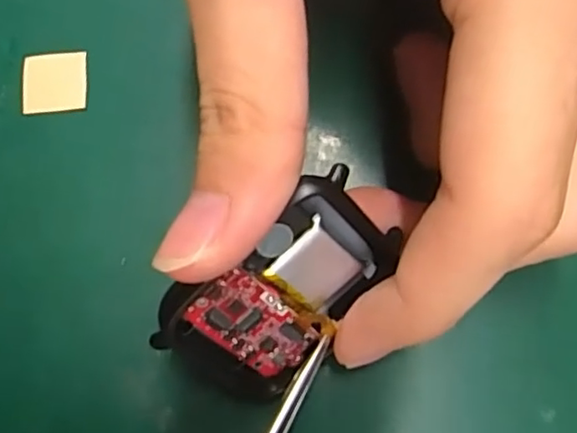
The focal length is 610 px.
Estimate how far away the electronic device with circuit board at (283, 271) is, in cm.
12.3
